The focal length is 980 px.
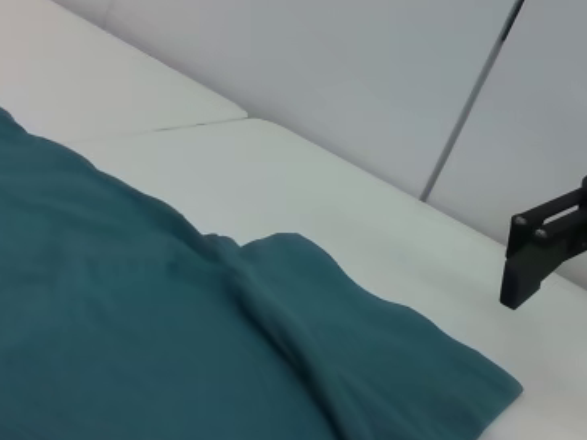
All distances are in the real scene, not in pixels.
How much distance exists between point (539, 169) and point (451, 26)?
14.1 centimetres

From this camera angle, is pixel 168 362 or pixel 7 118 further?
pixel 7 118

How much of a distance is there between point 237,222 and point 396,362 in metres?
0.16

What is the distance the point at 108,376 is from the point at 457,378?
220 mm

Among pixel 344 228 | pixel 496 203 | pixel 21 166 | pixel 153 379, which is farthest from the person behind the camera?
pixel 496 203

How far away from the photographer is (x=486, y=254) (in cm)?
79.9

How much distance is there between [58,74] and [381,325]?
0.36m

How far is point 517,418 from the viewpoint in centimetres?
54.6

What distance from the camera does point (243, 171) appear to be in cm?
75.0

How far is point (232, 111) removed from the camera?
2.908 feet

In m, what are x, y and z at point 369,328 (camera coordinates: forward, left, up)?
(0.570, -0.044, -0.063)

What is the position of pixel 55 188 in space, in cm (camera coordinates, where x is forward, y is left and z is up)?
(57.7, 14.1, 1.9)

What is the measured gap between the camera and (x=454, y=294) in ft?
2.25

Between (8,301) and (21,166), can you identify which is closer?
(8,301)

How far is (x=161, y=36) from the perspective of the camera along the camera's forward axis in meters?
0.94

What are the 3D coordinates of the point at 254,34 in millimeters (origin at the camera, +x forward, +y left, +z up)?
(902, 36, 172)

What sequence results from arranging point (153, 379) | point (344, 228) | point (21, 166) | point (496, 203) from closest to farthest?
point (153, 379) → point (21, 166) → point (344, 228) → point (496, 203)

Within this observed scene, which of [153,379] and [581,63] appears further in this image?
[581,63]

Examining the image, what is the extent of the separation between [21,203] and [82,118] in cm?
18.4

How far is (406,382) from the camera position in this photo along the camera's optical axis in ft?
1.73

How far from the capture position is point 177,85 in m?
0.89

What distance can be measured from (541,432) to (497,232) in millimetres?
323

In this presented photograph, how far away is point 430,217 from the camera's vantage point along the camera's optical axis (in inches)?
32.58
